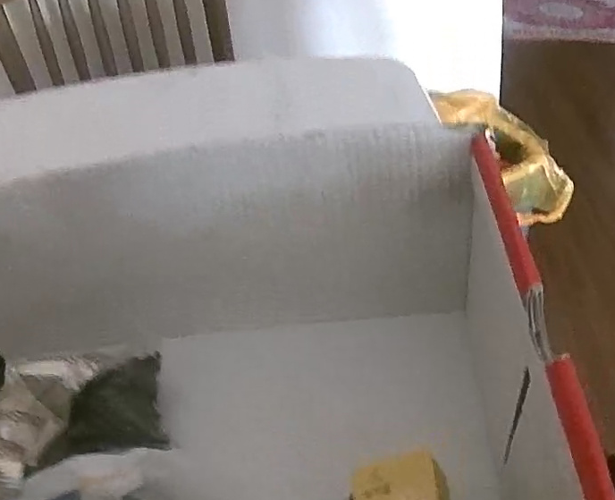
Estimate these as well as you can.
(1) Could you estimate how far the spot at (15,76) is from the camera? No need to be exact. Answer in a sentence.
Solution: The camera sees the spot at (15,76) at a depth of 1172 millimetres.
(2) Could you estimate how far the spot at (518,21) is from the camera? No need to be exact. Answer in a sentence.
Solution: The camera sees the spot at (518,21) at a depth of 2392 millimetres.
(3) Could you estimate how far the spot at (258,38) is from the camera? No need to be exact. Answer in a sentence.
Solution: The camera sees the spot at (258,38) at a depth of 1292 millimetres.
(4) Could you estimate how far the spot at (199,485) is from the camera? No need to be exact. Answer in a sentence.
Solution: The camera sees the spot at (199,485) at a depth of 276 millimetres.
